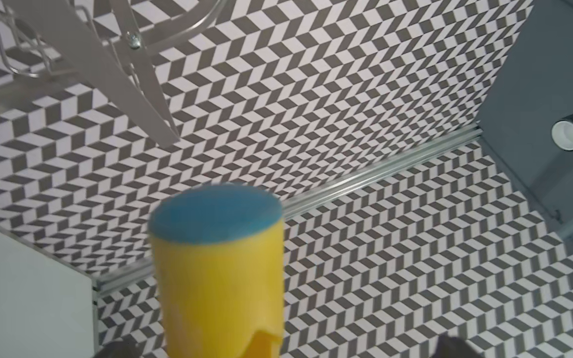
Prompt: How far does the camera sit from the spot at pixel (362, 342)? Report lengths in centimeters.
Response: Approximately 68.1 cm

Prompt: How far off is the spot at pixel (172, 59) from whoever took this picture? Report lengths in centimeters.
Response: Approximately 40.0 cm

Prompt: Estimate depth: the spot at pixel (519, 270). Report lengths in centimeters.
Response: Approximately 72.2 cm

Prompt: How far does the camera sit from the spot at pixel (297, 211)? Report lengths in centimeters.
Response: Approximately 80.3 cm

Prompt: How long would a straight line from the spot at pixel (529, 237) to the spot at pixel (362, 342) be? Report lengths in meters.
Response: Approximately 0.410 m

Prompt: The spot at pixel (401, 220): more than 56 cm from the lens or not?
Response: Yep

